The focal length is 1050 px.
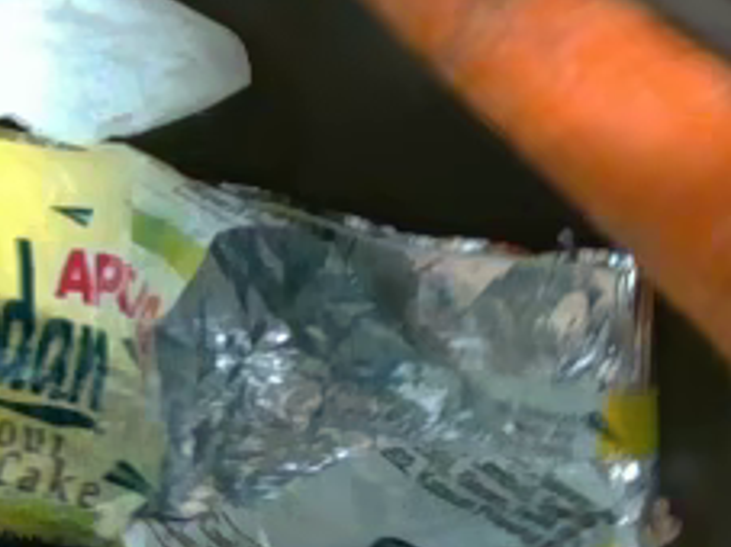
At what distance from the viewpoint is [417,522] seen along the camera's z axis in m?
0.106

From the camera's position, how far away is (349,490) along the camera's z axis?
107 millimetres

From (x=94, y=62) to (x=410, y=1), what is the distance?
0.044 meters

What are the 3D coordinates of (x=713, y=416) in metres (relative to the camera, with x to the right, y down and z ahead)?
(0.041, 0.017, 0.119)

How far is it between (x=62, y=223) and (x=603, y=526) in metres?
0.080

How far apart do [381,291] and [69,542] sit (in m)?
0.062

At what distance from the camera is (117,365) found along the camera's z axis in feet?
0.472

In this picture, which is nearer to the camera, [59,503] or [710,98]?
[710,98]

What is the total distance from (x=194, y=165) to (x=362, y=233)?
3.2cm

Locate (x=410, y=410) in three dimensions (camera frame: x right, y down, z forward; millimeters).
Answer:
(5, 14, 107)

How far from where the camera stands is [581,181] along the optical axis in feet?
0.345

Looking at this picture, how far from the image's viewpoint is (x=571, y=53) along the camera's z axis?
102 mm

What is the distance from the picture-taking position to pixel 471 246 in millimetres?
114

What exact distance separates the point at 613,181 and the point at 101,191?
0.222ft

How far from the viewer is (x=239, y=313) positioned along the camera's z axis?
4.49 inches

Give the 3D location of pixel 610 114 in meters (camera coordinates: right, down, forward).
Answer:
(0.024, -0.016, 0.100)

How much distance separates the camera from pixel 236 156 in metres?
0.143

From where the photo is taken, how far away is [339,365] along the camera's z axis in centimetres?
11.0
